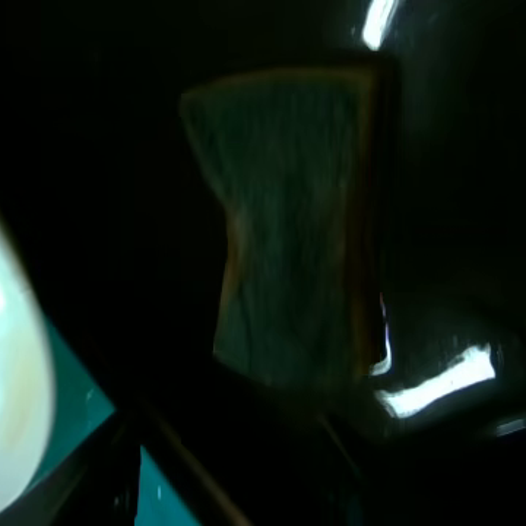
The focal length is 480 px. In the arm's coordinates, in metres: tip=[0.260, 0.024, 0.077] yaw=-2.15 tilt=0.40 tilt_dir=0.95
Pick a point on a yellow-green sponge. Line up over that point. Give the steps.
Yellow-green sponge: pixel (294, 219)
Where the gripper would land: (312, 284)
Error right in the image ≈ -0.008 m
Error up in the image ≈ 0.021 m
Image right, in the arm's axes = (cos(yaw), sin(yaw)) = (cos(-2.15), sin(-2.15)) = (-0.547, -0.837)
Image up, in the arm's axes = (-sin(yaw), cos(yaw)) = (0.837, -0.547)
Move = error right * image right + error up * image up = -0.008 * (-0.547, -0.837) + 0.021 * (0.837, -0.547) = (0.022, -0.005) m
New position = tip + move = (0.260, 0.024) + (0.022, -0.005) = (0.282, 0.019) m
Distance to move = sqrt(0.022^2 + (-0.005)^2) = 0.023 m
Lined up to begin with (within 0.02 m)? 0.023 >= 0.02, so no
